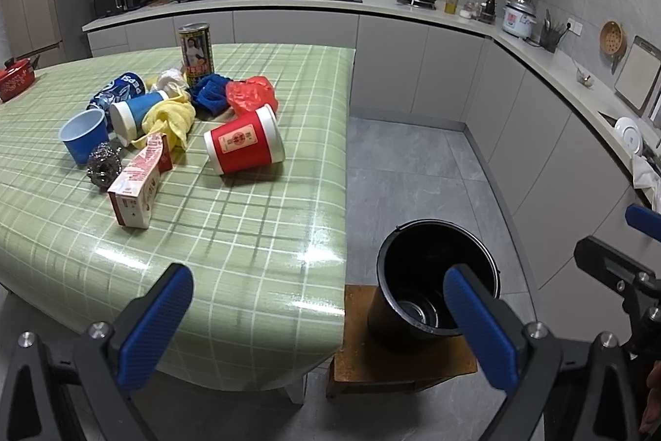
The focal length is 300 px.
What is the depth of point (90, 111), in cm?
36.7
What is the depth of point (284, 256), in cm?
26.9
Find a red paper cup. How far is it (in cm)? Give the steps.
Position in the image: (246, 141)
Edge pixels: (207, 150), (278, 131)
Apparent size = √((278 - 207)² + (150 - 131)²) = 73 px
True size ≈ 8.0 cm
Depth = focal length × true size / apparent size = 300 × 8.0 / 73 = 32.9 cm
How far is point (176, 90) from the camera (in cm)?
41.9
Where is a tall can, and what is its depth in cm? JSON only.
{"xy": [195, 35], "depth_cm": 39.9}
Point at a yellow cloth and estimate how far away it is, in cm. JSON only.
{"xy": [170, 117], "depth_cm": 33.9}
